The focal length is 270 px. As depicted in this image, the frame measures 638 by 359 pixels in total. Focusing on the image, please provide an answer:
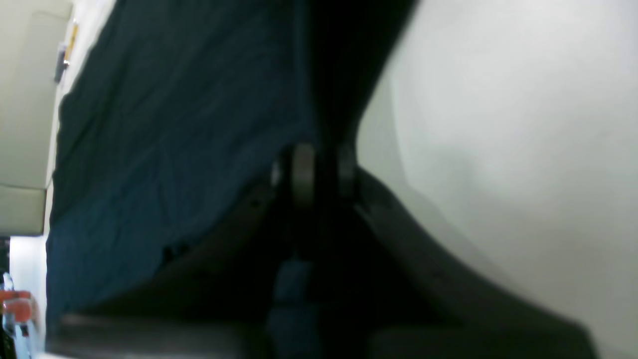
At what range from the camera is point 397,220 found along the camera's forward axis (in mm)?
75

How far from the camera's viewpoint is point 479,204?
93mm

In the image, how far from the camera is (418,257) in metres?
0.063

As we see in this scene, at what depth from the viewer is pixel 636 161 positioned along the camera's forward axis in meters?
0.072

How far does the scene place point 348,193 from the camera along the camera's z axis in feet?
0.304
